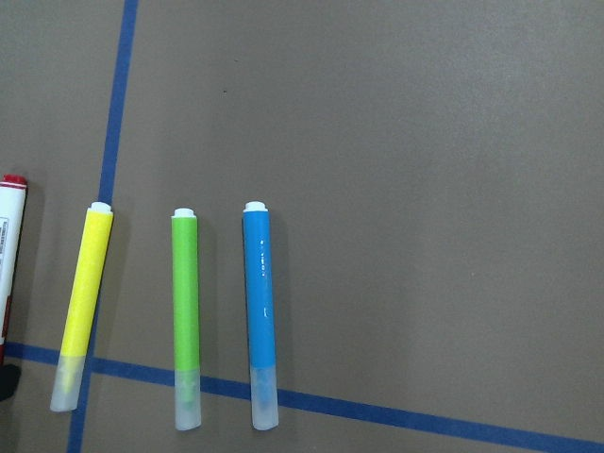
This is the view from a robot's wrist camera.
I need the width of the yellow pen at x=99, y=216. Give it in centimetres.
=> 1.6 centimetres or so.
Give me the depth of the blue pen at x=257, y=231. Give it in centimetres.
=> It's 26.0 centimetres away.
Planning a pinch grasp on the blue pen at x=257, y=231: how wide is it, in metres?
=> Maybe 0.015 metres.
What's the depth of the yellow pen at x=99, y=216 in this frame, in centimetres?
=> Roughly 27.5 centimetres.
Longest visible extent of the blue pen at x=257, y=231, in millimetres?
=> It's about 135 millimetres long.
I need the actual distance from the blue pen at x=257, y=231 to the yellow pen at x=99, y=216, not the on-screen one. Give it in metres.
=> Just about 0.102 metres.
